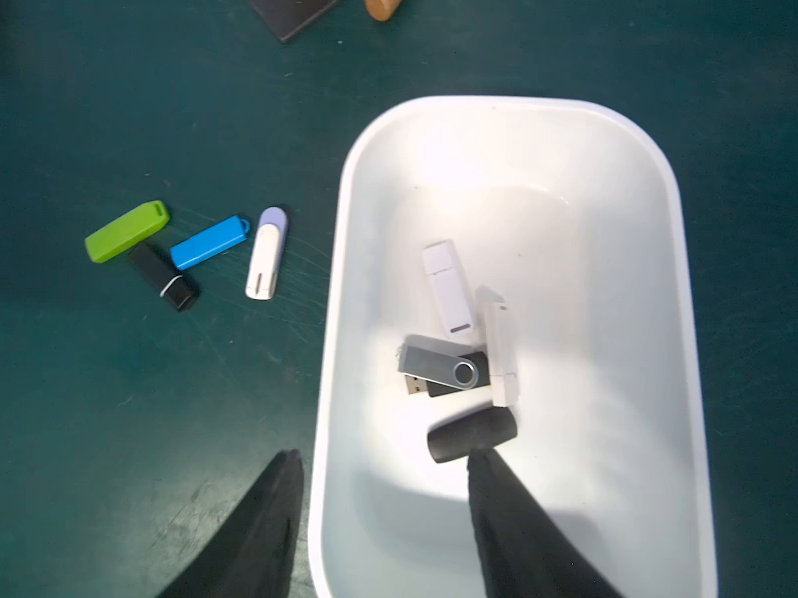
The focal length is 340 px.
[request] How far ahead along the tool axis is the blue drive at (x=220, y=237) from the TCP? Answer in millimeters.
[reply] 164 millimeters
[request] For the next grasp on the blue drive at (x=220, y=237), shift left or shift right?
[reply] Left
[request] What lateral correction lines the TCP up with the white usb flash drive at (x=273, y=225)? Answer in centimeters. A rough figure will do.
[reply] Left: 7 centimeters
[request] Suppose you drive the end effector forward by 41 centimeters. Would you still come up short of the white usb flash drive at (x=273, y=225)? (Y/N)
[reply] N
